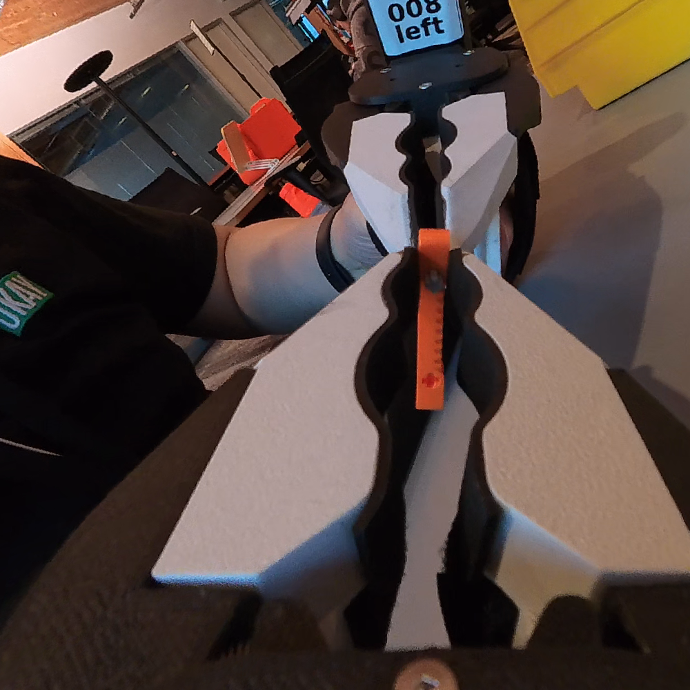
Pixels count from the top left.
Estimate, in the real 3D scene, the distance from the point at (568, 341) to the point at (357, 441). The Euclidean distance from the point at (568, 341) to the point at (357, 441) measures 1.7 in.
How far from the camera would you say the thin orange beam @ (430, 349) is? From the viewpoint of this photo, the thin orange beam @ (430, 349) is 5.7 in away.
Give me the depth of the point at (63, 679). The camera's distance to the point at (63, 679) comes out to 2.5 in.
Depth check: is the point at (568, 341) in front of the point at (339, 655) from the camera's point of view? No.
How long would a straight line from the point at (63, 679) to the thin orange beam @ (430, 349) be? The distance separating the point at (63, 679) and the thin orange beam @ (430, 349) is roughly 4.0 in.
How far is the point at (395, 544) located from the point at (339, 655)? The point at (395, 544) and the point at (339, 655) are 6.6 in apart.
